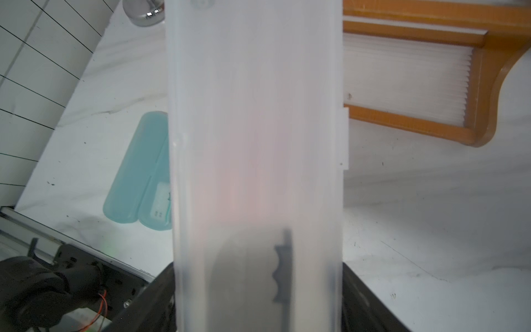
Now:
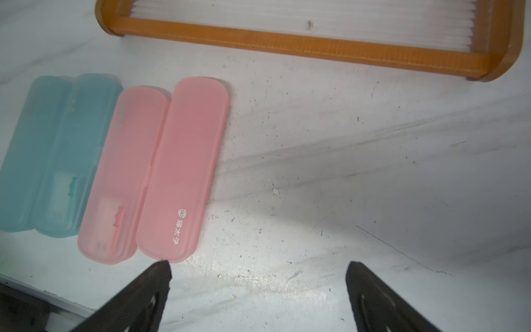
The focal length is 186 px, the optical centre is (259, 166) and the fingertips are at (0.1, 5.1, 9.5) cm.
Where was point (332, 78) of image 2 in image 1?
[364, 134]
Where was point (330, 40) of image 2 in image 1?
[364, 109]
